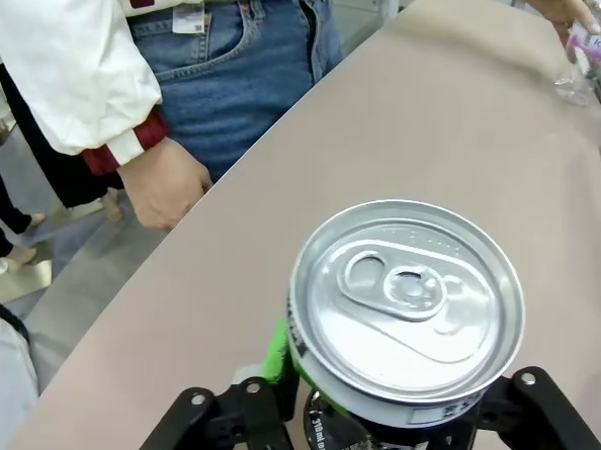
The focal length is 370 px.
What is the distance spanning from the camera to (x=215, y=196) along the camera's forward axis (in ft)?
0.928

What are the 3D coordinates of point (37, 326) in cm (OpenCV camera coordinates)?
(-99.2, 37.5, 109.8)

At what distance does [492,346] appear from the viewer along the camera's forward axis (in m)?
0.074

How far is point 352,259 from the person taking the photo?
0.085m

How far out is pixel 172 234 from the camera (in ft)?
0.856

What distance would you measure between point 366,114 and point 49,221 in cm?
164.8

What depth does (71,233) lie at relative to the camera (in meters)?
1.379

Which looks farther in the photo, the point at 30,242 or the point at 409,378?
the point at 30,242

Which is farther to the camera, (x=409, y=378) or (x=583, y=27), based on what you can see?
(x=583, y=27)

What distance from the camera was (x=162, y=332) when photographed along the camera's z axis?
21.2 centimetres

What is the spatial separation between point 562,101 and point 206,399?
1.618 ft

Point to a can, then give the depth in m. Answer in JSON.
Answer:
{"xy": [406, 310], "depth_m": 0.078}

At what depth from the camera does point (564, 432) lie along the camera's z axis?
6.2cm

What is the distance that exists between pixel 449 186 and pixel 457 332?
22.4 cm

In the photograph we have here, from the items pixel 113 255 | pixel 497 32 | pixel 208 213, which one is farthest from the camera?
pixel 113 255

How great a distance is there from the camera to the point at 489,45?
17.96 inches

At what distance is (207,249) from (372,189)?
13.0cm

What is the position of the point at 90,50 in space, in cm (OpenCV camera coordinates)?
(-17.9, -15.1, 25.3)
